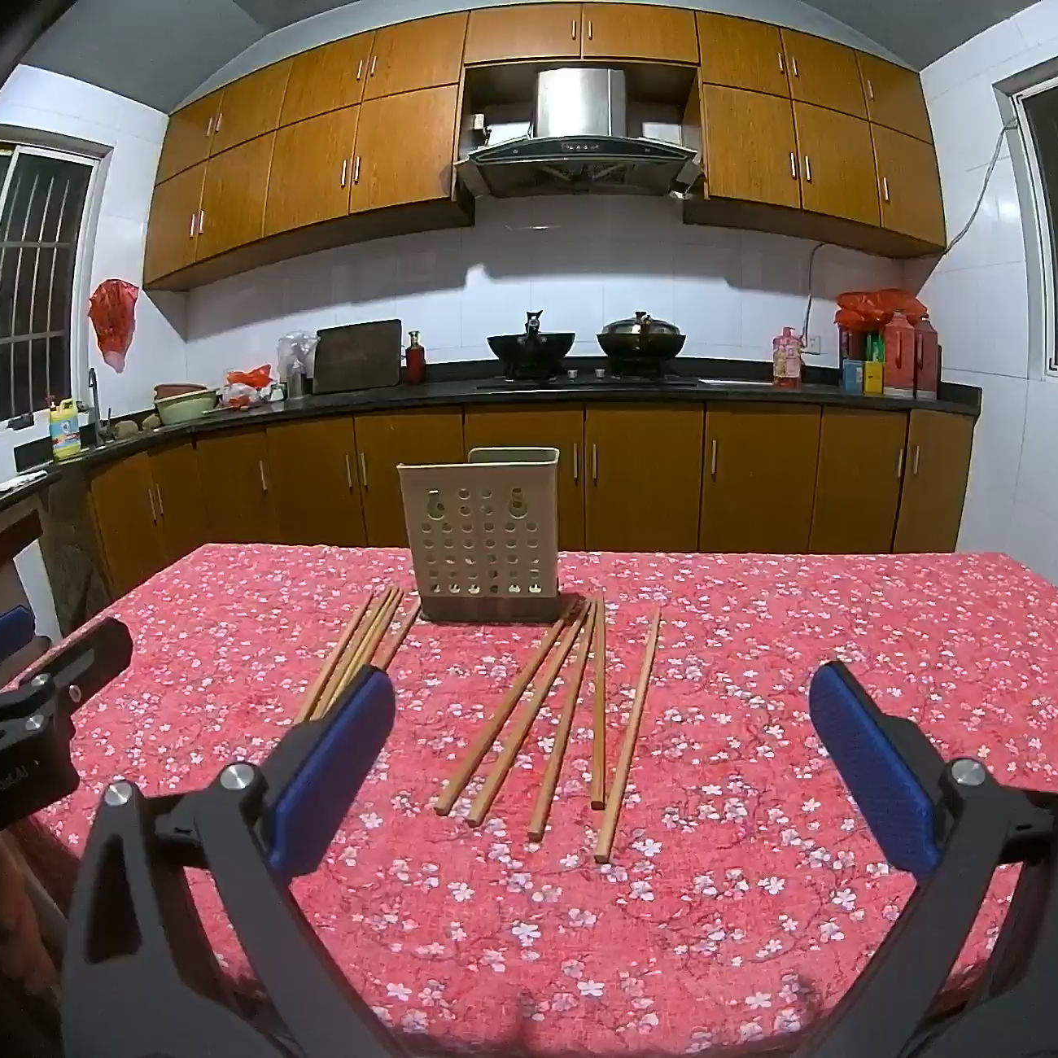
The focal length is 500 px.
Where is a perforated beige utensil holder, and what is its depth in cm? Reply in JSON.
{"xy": [482, 519], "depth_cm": 39.9}
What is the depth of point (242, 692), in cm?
29.7
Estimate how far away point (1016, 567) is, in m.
0.533
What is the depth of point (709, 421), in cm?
152.3
